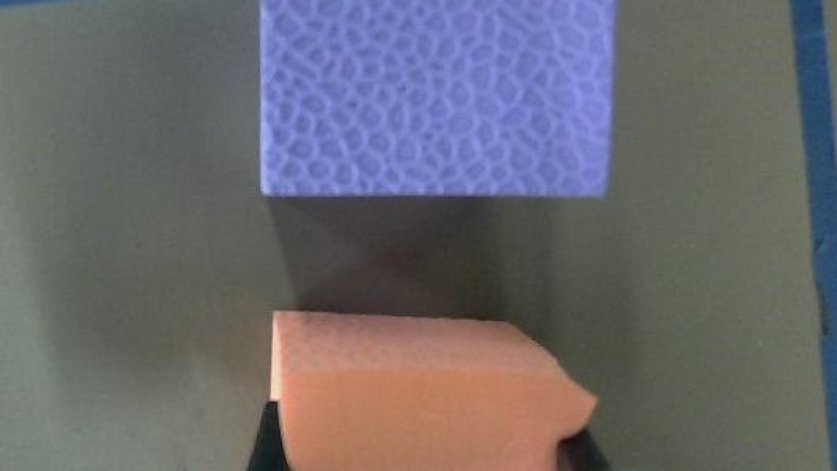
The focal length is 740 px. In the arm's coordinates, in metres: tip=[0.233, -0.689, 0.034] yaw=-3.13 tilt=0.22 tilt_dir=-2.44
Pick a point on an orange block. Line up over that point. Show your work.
Orange block: pixel (424, 426)
Spot straight below the gripper: (419, 437)
Gap right in the picture ≈ -0.005 m
Gap up in the picture ≈ 0.011 m
Picture right, in the arm's axes = (cos(yaw), sin(yaw)) = (cos(-3.13), sin(-3.13)) = (-1.000, -0.012)
Picture up, in the arm's axes = (-sin(yaw), cos(yaw)) = (0.012, -1.000)
Move = gap right × picture right + gap up × picture up = -0.005 × (-1.000, -0.012) + 0.011 × (0.012, -1.000) = (0.005, -0.011) m
Goal = tip + move = (0.233, -0.689) + (0.005, -0.011) = (0.238, -0.700) m
Distance to move = √(0.005² + (-0.011)²) = 0.012 m
Already lined up (within 0.02 m)? 0.012 < 0.02, so yes
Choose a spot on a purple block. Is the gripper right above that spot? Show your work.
Purple block: pixel (438, 18)
Spot straight below the gripper: (419, 437)
Gap right in the picture ≈ -0.003 m
Gap up in the picture ≈ 0.080 m
Picture right, in the arm's axes = (cos(yaw), sin(yaw)) = (cos(-3.13), sin(-3.13)) = (-1.000, -0.012)
Picture up, in the arm's axes = (-sin(yaw), cos(yaw)) = (0.012, -1.000)
Move = gap right × picture right + gap up × picture up = -0.003 × (-1.000, -0.012) + 0.080 × (0.012, -1.000) = (0.004, -0.080) m
Goal = tip + move = (0.233, -0.689) + (0.004, -0.080) = (0.237, -0.769) m
Distance to move = √(0.004² + (-0.080)²) = 0.080 m
Lined up (within 0.02 m)? 0.080 ≥ 0.02, so no
